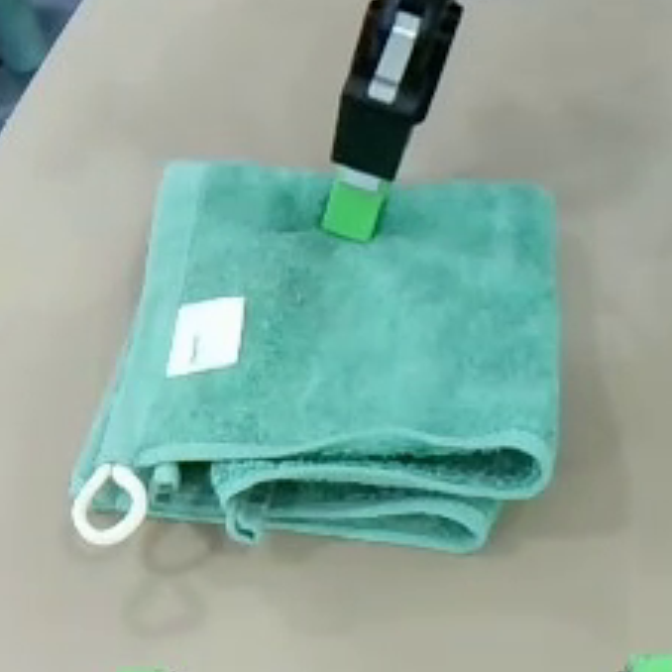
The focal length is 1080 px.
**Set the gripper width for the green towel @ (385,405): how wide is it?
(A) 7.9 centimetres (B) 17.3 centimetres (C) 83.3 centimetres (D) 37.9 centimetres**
(B)

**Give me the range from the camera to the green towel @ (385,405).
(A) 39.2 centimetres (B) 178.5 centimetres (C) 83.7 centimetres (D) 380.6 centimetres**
(A)

